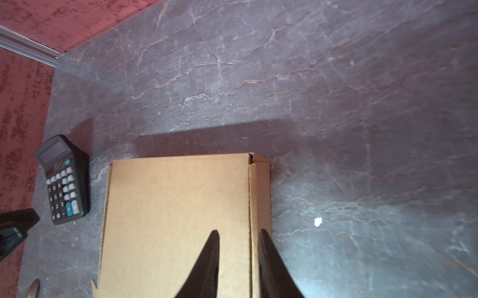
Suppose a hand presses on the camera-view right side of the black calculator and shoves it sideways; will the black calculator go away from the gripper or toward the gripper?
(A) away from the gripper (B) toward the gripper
(A)
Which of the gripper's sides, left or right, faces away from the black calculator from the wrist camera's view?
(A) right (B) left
(A)
